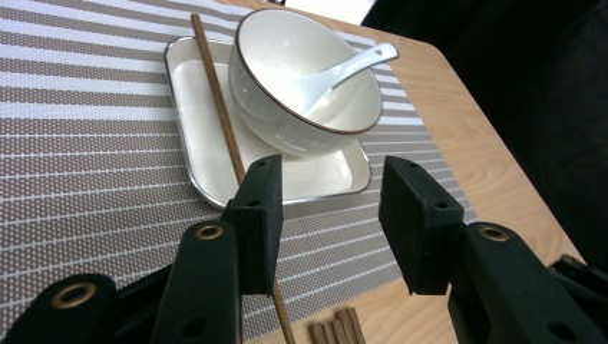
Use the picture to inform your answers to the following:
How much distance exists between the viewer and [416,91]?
42.3 cm

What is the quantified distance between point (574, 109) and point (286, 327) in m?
1.228

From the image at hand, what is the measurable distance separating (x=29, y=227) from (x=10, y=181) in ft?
0.089

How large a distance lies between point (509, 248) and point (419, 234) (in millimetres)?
19

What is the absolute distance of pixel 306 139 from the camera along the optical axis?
0.197m

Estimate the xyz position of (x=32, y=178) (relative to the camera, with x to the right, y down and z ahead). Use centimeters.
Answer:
(-14.3, 0.3, 16.2)

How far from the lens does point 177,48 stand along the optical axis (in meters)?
0.235

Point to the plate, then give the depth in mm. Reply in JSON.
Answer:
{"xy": [195, 136], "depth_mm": 219}

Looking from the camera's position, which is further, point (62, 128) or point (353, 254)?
point (353, 254)

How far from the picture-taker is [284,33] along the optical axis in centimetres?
24.3

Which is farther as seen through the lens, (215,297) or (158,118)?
(158,118)

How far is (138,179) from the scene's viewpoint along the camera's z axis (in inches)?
7.38

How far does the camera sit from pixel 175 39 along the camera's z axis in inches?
9.18

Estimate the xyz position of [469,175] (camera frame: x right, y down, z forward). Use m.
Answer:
(0.202, 0.004, 0.380)

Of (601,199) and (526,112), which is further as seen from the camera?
(526,112)

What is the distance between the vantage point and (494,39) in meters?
1.214

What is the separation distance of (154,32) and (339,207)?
0.206 metres

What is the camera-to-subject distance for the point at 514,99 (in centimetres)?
114.1
